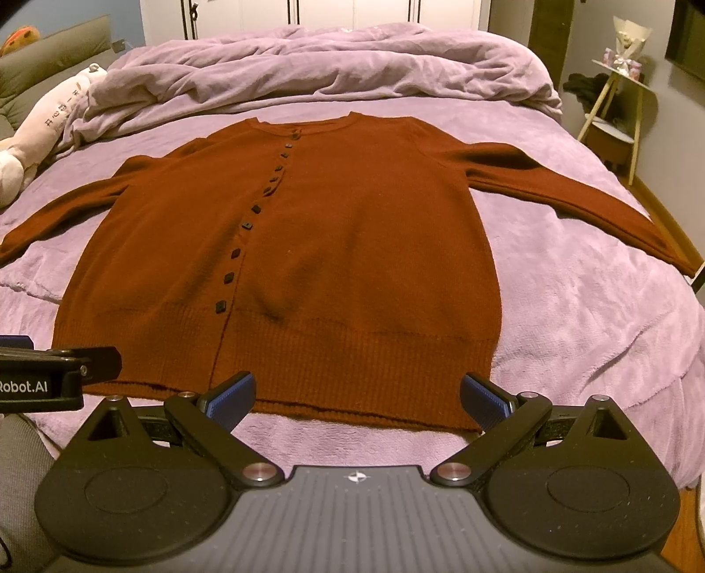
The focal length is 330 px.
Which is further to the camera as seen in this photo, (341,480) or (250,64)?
(250,64)

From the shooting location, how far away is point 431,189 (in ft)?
1.173

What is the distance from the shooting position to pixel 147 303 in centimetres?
25.5

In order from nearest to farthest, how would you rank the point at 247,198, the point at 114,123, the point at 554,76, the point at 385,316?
the point at 385,316
the point at 247,198
the point at 114,123
the point at 554,76

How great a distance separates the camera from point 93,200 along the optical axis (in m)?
0.367

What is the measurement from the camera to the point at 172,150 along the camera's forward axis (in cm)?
51.3

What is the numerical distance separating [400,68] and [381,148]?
37.7 cm

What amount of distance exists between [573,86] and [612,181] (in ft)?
6.603

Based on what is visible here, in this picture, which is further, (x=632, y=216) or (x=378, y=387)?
(x=632, y=216)

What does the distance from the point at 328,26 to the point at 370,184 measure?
2111 millimetres

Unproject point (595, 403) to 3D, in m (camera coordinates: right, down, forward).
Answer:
(0.069, 0.030, 0.073)

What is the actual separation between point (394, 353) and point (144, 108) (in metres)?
0.908

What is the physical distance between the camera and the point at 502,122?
56.1 centimetres

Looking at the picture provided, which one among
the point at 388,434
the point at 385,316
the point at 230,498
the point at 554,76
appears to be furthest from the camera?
the point at 554,76

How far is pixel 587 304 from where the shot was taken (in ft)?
0.847

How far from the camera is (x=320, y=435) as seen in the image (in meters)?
0.205

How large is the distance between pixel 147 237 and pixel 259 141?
0.252 m

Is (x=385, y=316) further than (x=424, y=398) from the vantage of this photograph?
Yes

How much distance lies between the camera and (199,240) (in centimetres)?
30.7

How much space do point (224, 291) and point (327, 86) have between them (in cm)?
60.5

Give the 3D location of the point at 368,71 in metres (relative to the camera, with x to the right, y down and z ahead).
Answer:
(0.022, -0.514, 0.618)

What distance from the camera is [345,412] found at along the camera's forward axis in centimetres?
21.3

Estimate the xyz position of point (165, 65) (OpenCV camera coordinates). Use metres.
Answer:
(-0.507, -0.612, 0.586)
